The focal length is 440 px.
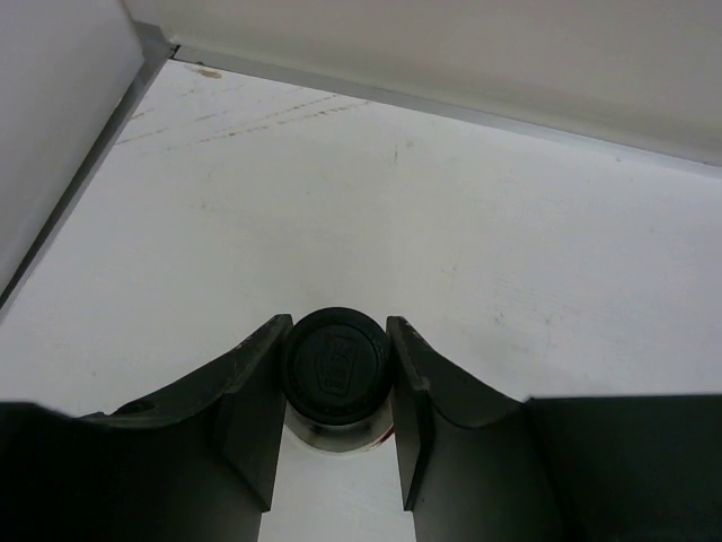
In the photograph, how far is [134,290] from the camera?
0.40 m

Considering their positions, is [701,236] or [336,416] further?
[701,236]

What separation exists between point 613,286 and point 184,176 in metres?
0.42

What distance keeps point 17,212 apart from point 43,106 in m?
0.11

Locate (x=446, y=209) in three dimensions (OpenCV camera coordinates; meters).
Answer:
(0.091, -0.066, 0.425)

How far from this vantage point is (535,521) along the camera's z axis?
3.7 centimetres

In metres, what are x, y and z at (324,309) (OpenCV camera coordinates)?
(-0.008, 0.009, 0.123)

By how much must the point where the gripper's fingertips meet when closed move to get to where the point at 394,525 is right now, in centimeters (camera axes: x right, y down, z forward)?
(3.6, 16.7, 17.4)

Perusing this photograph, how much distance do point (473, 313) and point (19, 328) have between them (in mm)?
403

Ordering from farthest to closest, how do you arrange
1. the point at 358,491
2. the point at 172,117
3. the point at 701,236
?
1. the point at 172,117
2. the point at 701,236
3. the point at 358,491

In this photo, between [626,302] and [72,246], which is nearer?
[626,302]

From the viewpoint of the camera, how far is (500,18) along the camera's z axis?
392 millimetres

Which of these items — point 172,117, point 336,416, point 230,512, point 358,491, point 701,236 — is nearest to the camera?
point 230,512

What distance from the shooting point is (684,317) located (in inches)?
14.97

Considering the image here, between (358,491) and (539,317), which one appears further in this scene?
(539,317)

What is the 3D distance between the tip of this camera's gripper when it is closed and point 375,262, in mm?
259

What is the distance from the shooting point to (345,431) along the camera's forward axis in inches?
4.67

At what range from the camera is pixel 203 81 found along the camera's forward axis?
1.625ft

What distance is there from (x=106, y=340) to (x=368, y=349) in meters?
0.34

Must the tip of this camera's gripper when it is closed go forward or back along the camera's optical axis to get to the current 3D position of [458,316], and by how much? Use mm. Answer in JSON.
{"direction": "forward", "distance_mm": 234}

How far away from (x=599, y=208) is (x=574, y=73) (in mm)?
131

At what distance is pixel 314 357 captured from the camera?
11.7 centimetres

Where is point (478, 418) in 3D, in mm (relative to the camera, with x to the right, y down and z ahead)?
(19, 21, 66)

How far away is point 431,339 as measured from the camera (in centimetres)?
37.7

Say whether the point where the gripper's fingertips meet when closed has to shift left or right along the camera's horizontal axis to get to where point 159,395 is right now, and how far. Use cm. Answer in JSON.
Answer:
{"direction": "left", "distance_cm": 3.1}

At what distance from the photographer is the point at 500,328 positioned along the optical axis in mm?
379

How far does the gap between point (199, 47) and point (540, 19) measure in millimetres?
388
